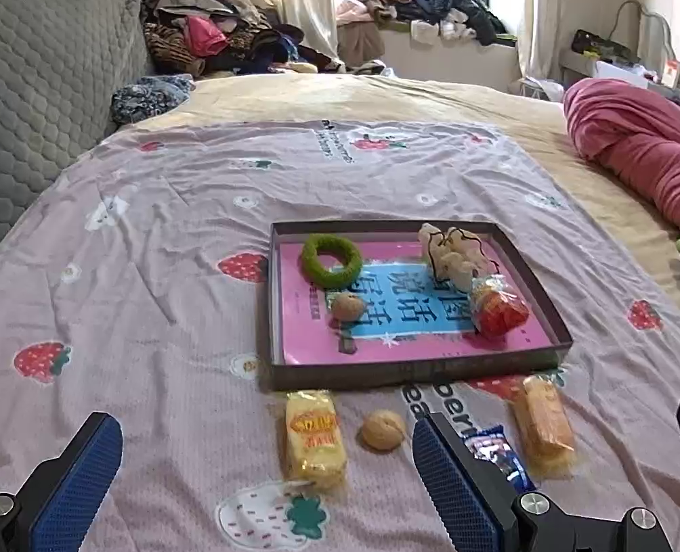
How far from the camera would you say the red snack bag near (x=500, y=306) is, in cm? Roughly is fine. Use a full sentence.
Relative to the camera, the red snack bag near (x=500, y=306) sits at a depth of 39 centimeters.

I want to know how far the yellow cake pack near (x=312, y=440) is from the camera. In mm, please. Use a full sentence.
The yellow cake pack near (x=312, y=440) is at a depth of 287 millimeters.

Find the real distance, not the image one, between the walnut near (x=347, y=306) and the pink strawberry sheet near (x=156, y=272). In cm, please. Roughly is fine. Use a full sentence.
A straight line from the walnut near (x=347, y=306) to the pink strawberry sheet near (x=156, y=272) would be 24 centimeters long.

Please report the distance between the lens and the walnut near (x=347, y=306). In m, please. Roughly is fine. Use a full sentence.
From the viewpoint of this photo, the walnut near (x=347, y=306) is 0.41 meters away.

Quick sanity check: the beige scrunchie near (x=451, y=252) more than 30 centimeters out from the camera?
yep

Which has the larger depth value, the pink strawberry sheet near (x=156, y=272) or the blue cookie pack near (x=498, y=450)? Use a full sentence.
Depth comparison of the pink strawberry sheet near (x=156, y=272) and the blue cookie pack near (x=498, y=450): the farther is the pink strawberry sheet.

